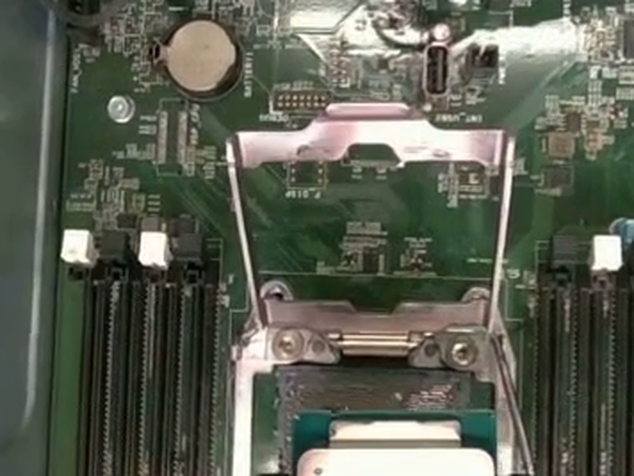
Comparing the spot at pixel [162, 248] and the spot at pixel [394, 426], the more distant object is the spot at pixel [162, 248].
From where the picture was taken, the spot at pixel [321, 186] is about 7.8 inches away.
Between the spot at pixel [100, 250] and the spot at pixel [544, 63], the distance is 5.1 inches.
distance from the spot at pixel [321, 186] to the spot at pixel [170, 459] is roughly 3.4 inches
